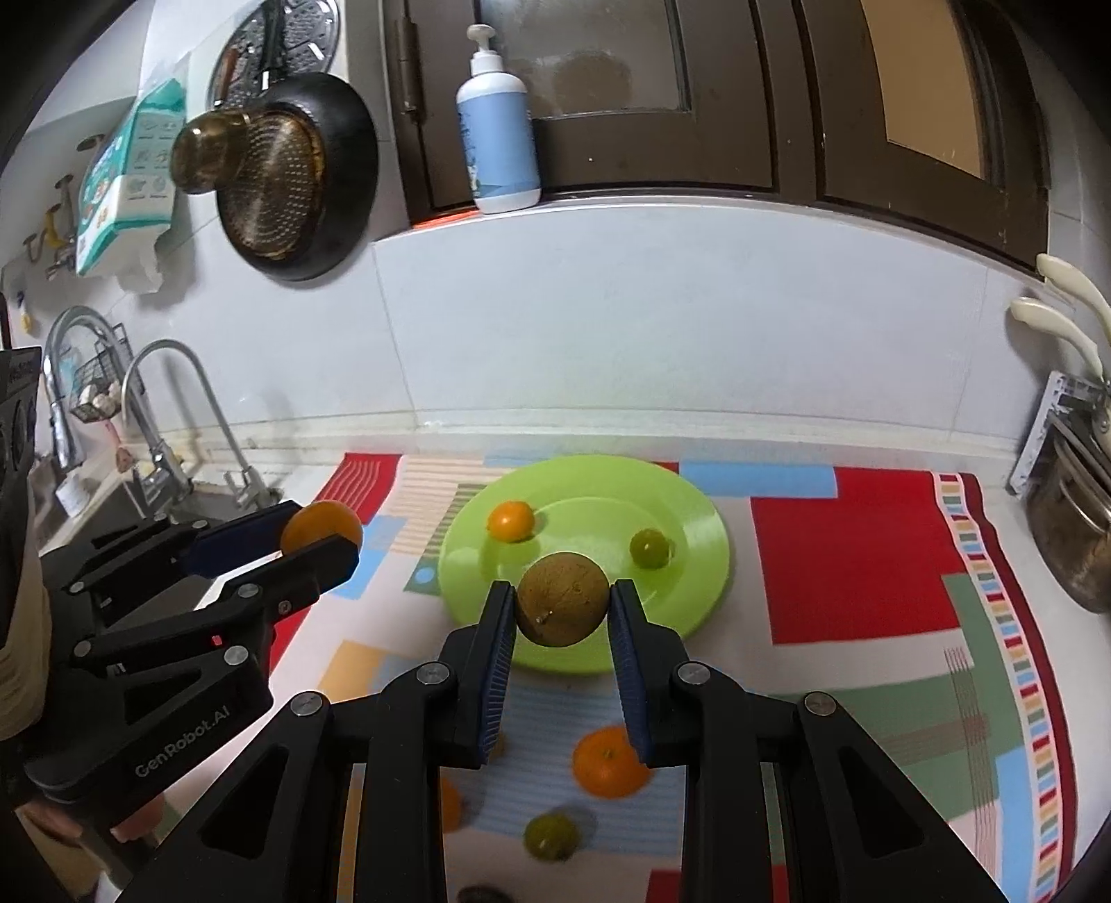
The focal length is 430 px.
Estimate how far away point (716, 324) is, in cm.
32.4
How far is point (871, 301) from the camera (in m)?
0.271
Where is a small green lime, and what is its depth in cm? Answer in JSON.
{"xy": [553, 838], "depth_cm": 15.0}
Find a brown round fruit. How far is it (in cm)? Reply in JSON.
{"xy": [564, 590], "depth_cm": 10.9}
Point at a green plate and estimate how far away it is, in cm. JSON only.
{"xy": [591, 503], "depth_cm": 37.0}
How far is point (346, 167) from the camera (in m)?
0.256
